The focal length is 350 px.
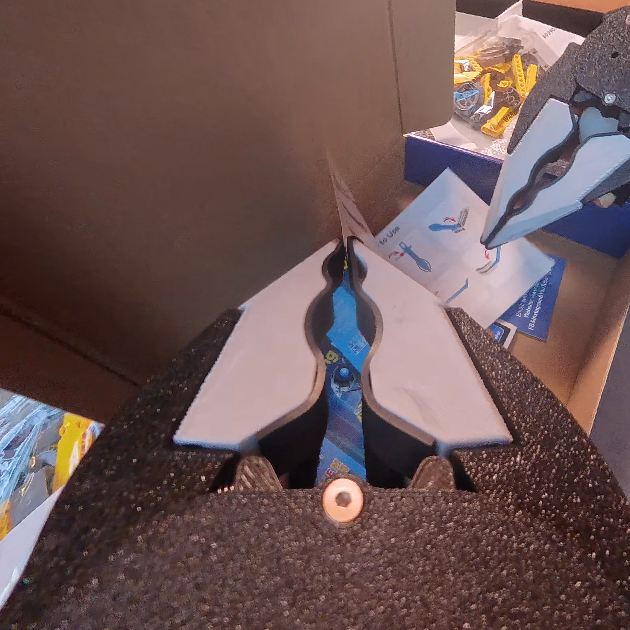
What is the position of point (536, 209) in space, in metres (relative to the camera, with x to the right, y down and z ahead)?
(0.151, -0.072, 0.213)

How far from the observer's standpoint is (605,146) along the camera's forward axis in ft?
0.602

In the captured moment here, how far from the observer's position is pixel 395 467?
0.078 meters

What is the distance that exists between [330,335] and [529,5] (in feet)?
2.045

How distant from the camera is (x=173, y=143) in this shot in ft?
0.585

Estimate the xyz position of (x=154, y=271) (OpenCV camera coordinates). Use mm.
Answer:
(-86, -26, 201)

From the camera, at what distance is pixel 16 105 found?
0.134 m

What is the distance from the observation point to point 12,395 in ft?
1.020

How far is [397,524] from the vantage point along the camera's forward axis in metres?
0.052

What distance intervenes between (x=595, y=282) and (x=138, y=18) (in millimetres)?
352

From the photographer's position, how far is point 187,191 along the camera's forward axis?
0.638ft

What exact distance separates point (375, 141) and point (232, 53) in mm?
153

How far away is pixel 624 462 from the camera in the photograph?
8.50 inches

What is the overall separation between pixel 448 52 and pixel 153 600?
1.073 ft

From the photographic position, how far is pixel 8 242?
0.499 feet

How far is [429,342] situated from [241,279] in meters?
0.184

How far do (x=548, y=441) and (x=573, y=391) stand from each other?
22.7 centimetres

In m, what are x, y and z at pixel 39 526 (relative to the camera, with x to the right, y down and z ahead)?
(-0.164, 0.125, 0.247)
